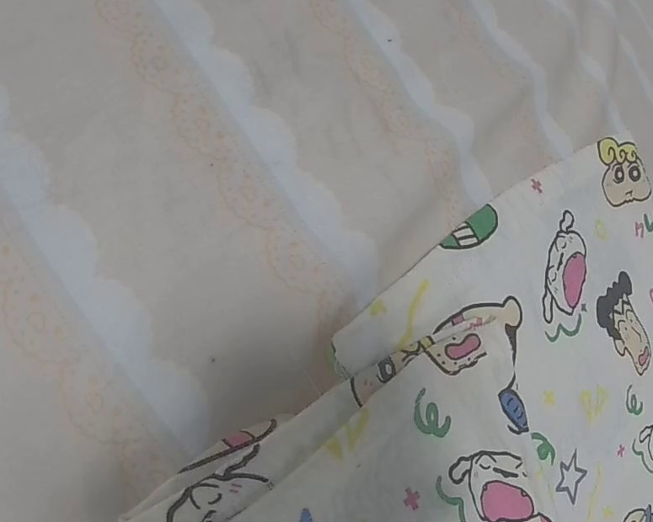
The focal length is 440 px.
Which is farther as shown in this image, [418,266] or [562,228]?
[562,228]

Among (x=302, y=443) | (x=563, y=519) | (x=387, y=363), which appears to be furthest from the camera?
(x=563, y=519)

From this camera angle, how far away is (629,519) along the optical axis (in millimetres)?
187

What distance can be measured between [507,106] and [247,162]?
0.138m

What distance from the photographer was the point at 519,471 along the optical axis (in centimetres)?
15.3

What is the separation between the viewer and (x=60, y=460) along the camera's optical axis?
0.362 ft

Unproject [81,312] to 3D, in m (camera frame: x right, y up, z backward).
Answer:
(-0.073, -0.012, -0.124)

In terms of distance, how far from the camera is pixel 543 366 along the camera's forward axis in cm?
18.4

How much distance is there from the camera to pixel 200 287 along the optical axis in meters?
0.138

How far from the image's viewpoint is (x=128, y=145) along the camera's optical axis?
143 millimetres

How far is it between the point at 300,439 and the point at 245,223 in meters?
0.073

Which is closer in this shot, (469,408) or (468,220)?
(469,408)

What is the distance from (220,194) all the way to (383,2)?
0.127 meters

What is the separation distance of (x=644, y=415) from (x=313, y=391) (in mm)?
211

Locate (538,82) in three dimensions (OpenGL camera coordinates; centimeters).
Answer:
(11.3, 10.6, -23.0)

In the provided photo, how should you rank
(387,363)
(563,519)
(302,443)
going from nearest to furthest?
(302,443)
(387,363)
(563,519)

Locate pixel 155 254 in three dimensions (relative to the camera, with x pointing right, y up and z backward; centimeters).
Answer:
(-5.3, 0.4, -13.6)

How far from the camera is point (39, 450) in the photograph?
0.359ft

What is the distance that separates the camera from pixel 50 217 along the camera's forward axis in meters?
0.128

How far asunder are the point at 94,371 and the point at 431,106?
0.168m

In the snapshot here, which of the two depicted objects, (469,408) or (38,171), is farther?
(469,408)

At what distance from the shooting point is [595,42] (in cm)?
27.0

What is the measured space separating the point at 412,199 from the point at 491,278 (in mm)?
47
